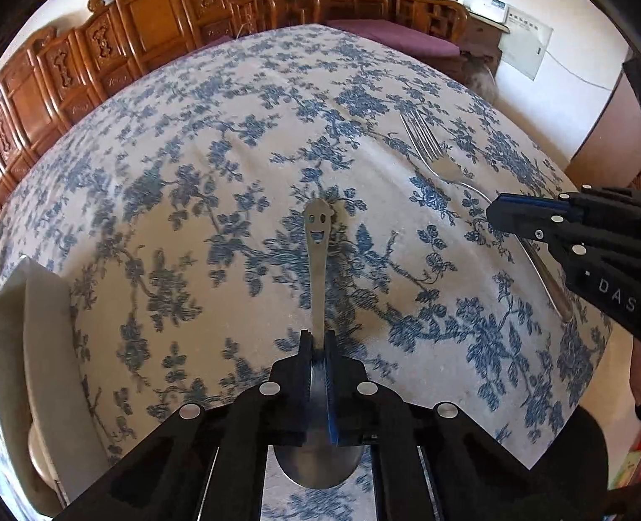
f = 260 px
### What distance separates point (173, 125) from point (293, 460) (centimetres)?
33.0 centimeters

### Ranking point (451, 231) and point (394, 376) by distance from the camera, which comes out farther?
point (451, 231)

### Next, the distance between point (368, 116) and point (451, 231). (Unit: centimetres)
14.1 centimeters

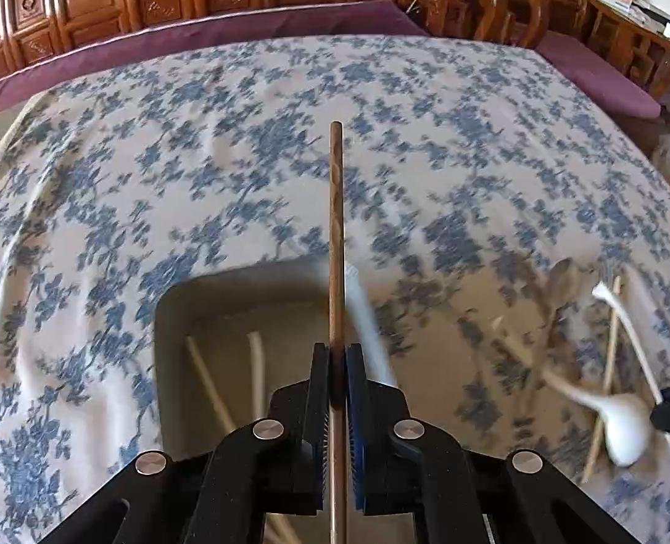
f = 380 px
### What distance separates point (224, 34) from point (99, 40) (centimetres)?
51.6 centimeters

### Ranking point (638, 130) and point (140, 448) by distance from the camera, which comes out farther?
point (638, 130)

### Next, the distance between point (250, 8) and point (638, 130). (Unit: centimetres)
131.4 centimeters

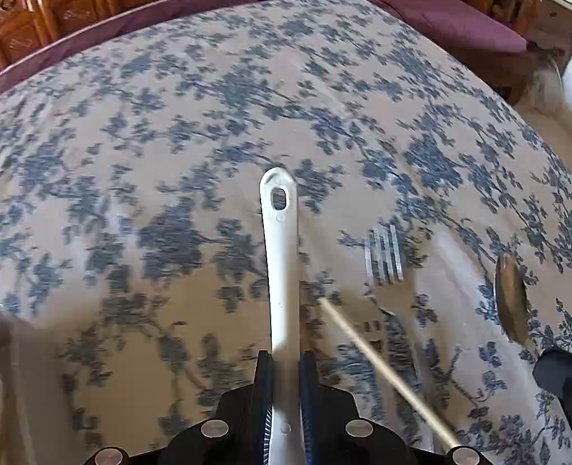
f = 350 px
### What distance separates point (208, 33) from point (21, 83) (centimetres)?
34.9 centimeters

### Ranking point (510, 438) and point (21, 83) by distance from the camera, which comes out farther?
point (21, 83)

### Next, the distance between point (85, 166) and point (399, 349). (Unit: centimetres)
31.6 centimeters

